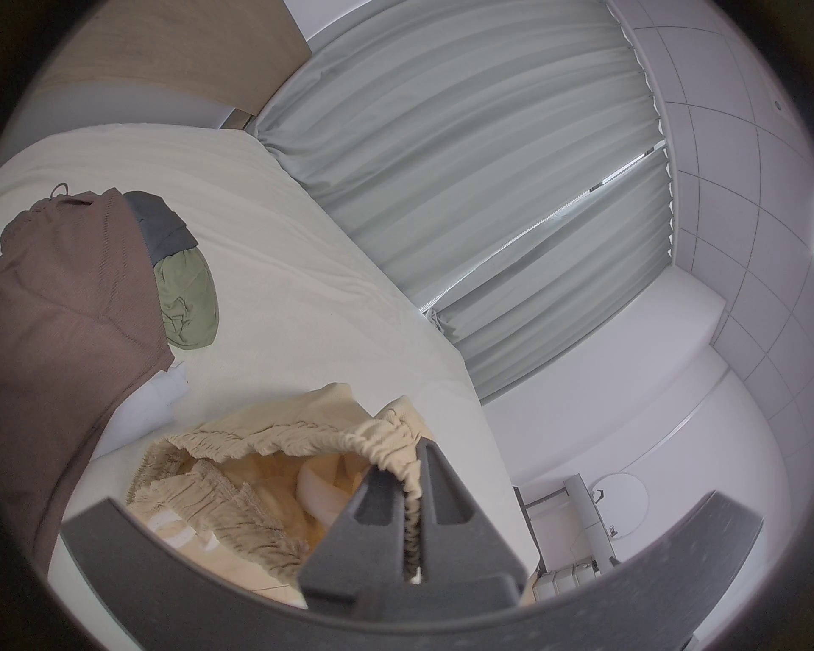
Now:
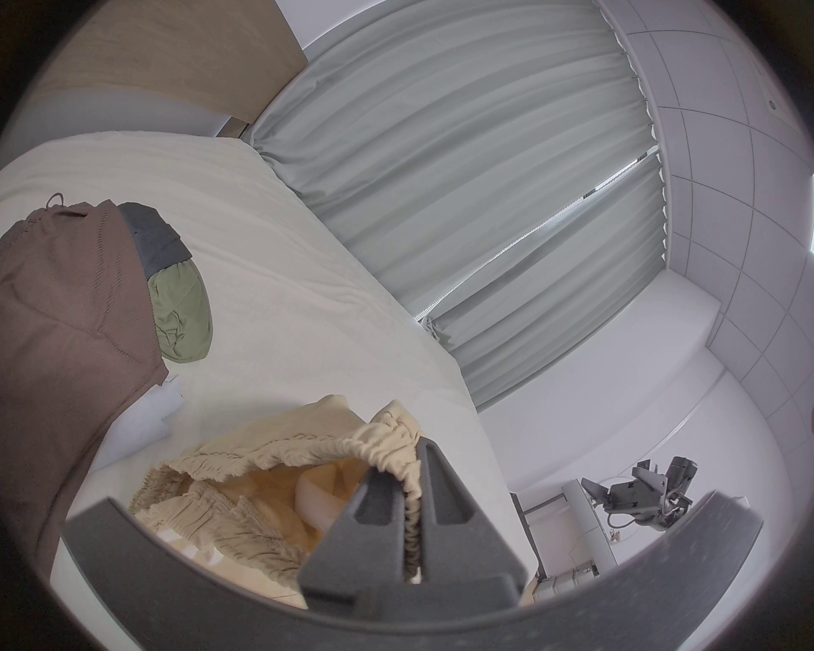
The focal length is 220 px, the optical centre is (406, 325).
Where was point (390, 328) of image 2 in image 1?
[395, 319]
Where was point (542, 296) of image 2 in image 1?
[548, 289]
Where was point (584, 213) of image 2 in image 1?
[591, 206]
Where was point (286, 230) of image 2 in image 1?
[291, 220]
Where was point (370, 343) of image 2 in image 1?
[375, 334]
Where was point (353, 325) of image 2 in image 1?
[358, 315]
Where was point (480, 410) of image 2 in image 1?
[484, 402]
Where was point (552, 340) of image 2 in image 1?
[557, 335]
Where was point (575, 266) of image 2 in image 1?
[580, 260]
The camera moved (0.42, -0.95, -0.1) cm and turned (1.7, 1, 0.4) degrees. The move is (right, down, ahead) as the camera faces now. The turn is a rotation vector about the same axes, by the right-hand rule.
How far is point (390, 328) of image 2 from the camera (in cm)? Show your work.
Match in image 1: (395, 319)
Lens distortion: small
Corrected for the turn = (395, 319) rotated by (-1.7, -1, -0.4) degrees = (391, 326)
Disparity in y = 326 − 328 = -2 px, too small to triangulate
Estimated depth ≈ 93.3 cm
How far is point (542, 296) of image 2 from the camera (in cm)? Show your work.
Match in image 1: (548, 289)
Lens distortion: too large to triangulate
Estimated depth ≈ 149.3 cm
